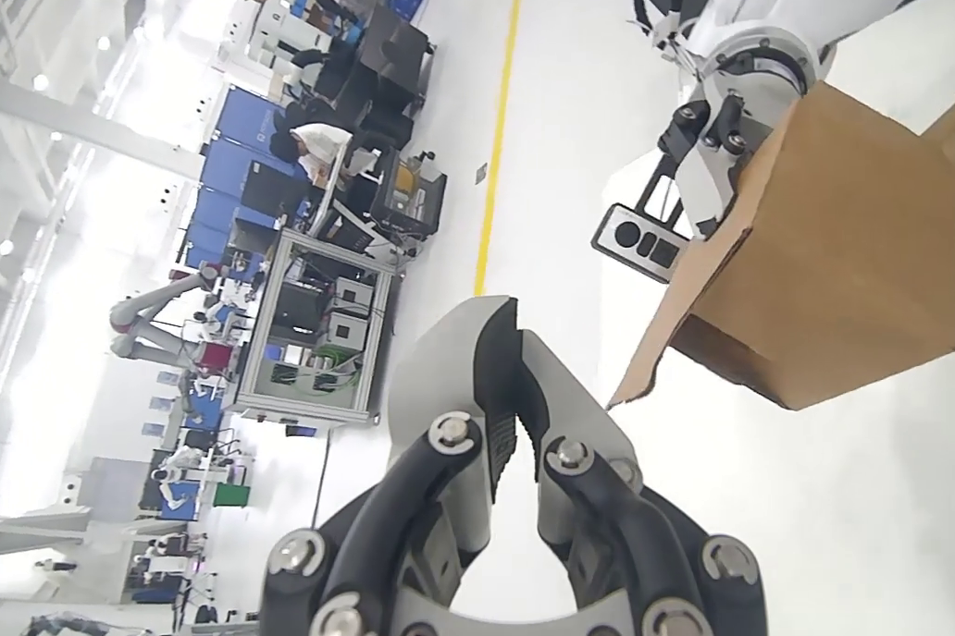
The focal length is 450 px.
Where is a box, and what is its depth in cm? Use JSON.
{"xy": [828, 282], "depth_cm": 14.9}
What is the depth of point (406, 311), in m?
3.152
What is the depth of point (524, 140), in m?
2.437
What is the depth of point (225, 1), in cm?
627.3
